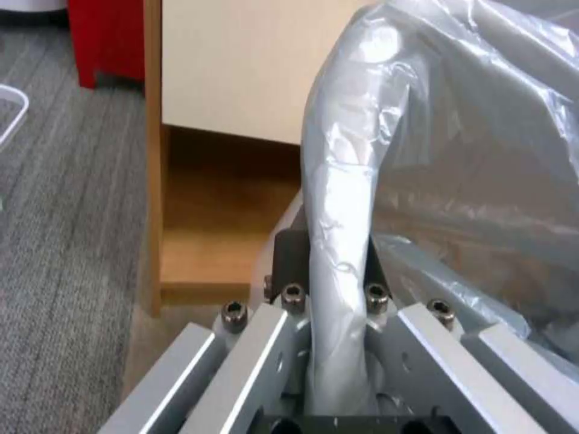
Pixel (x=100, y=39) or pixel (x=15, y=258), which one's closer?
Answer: Pixel (x=15, y=258).
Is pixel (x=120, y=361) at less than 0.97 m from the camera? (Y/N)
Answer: Y.
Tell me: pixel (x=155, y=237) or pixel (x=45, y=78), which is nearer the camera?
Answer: Pixel (x=155, y=237).
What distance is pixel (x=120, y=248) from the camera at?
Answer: ~0.517 m.
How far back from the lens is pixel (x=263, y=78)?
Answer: ~0.272 m.
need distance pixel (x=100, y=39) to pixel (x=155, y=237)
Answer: ~0.514 m.
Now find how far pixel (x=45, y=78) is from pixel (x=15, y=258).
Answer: ~0.401 m.
